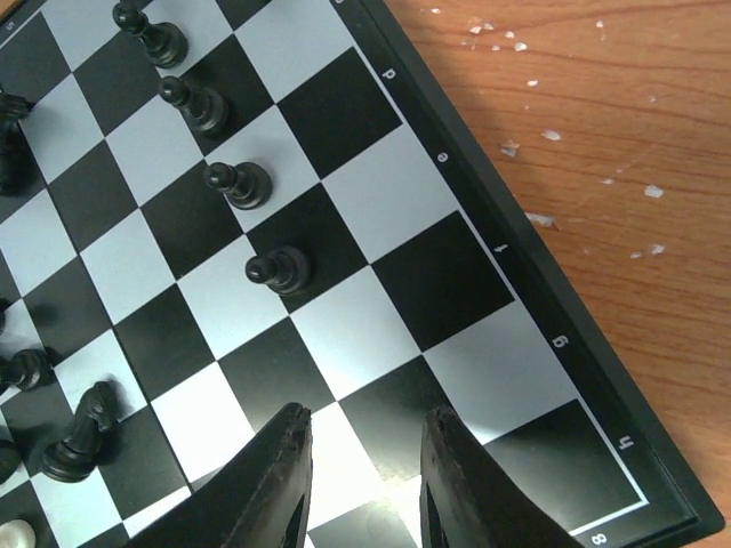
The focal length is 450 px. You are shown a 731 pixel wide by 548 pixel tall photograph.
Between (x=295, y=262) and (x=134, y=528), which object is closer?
(x=295, y=262)

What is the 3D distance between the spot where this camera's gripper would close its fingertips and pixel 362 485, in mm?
55

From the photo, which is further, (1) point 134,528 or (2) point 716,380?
(1) point 134,528

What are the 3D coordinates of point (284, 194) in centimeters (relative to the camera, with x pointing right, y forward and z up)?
(-2.6, 14.7, 2.5)

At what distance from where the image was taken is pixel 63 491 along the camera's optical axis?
168 millimetres

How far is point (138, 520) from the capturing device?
6.28 inches

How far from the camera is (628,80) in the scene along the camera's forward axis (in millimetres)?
137

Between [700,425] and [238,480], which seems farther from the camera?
[700,425]

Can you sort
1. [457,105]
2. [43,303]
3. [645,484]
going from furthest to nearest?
1. [43,303]
2. [457,105]
3. [645,484]

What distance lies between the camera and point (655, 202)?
13.4cm

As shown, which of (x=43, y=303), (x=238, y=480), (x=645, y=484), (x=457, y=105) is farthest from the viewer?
(x=43, y=303)

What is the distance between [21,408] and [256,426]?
10.2cm

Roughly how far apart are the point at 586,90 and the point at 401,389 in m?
0.110

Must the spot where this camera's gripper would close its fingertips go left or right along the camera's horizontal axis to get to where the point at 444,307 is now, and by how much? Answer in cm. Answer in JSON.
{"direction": "right", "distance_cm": 2.2}

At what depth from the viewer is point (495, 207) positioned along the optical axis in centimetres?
13.0

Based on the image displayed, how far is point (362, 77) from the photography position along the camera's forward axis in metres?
0.141

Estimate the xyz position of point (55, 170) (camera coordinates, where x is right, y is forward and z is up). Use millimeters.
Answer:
(-121, 172, 39)

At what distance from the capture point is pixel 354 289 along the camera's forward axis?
0.140 metres

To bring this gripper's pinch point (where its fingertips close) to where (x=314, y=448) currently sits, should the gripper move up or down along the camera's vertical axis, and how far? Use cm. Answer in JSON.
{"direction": "down", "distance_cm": 2.4}

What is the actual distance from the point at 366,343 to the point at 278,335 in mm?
30

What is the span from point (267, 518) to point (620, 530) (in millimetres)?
109

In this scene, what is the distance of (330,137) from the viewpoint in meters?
0.144

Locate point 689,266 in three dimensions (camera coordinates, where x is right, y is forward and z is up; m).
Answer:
(0.097, 0.132, 0.002)

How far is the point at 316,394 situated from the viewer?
0.143 m

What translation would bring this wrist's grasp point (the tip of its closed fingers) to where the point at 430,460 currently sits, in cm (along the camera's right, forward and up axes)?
(1.1, -0.8, -0.4)

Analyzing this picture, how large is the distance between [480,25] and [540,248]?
7.9cm
